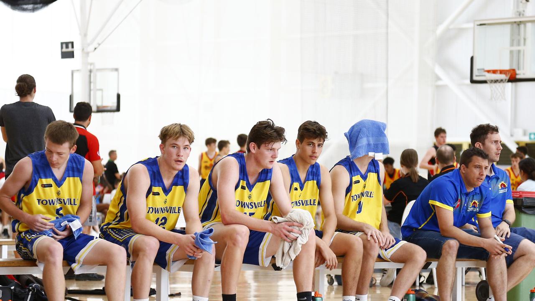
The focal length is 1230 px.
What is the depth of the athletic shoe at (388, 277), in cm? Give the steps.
Opposite edges: (393, 268), (383, 286)
True span parallel to the image plane ≈ 20.3 cm
Apparent span = √((393 − 383)² + (286 − 268)²) = 21 px
Depth = focal length × true span ÷ apparent span = 1230 × 20.3 ÷ 21 = 1189.0 cm
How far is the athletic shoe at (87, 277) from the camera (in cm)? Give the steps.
Opposite edges: (75, 277), (104, 277)
True span parallel to the image plane ≈ 28.2 cm
Apparent span = 104 − 75 = 29 px
Depth = focal length × true span ÷ apparent span = 1230 × 28.2 ÷ 29 = 1196.1 cm
